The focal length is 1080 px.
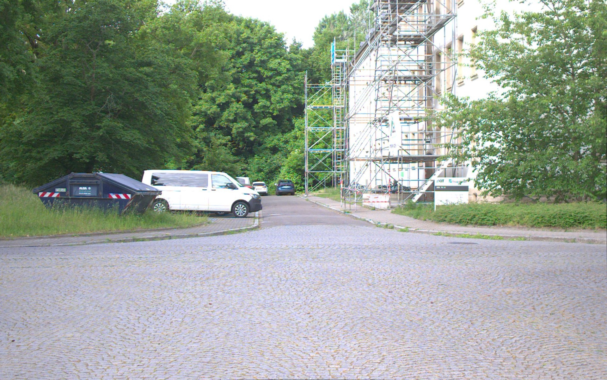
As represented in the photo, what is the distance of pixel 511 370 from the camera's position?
8.63 meters

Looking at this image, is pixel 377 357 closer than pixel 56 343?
Yes

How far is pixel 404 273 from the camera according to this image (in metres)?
16.9

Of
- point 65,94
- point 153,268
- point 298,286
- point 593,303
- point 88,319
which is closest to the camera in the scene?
point 88,319

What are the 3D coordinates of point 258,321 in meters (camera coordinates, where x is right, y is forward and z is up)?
(-0.45, 11.39, -1.41)

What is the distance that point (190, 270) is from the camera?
17.4 m

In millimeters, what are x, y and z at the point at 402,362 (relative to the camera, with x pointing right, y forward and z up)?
(839, 8951, -1443)

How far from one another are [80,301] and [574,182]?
22.8m

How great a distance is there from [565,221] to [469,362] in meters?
22.4

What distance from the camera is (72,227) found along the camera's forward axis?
29.6 metres

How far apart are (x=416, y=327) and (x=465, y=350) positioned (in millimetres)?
1421

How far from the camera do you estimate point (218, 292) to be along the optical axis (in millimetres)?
14241

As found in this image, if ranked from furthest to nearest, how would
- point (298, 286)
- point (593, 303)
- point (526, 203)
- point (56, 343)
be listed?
point (526, 203), point (298, 286), point (593, 303), point (56, 343)

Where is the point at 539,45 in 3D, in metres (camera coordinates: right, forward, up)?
(8.70, 39.61, 5.09)

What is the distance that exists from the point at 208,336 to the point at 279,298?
318 cm

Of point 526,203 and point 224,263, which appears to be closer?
point 224,263

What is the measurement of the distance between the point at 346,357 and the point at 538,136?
1032 inches

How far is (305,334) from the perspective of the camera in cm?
1043

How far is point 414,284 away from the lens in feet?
50.2

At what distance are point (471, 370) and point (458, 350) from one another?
40.2 inches

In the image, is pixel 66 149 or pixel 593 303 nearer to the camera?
pixel 593 303

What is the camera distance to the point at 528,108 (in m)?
32.4

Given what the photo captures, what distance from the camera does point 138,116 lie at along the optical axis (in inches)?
2567
